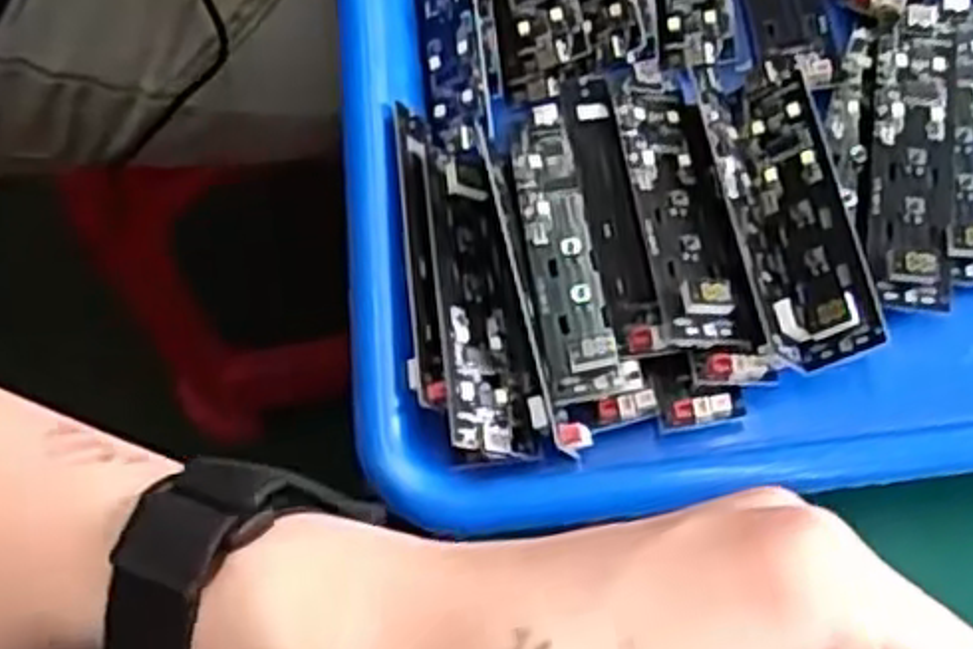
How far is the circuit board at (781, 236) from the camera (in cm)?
32.9
